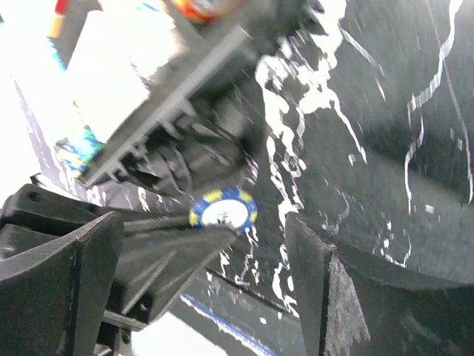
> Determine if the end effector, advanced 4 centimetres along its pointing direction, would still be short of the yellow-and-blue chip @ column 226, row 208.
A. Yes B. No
B
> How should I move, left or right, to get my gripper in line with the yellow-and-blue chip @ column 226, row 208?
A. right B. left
A
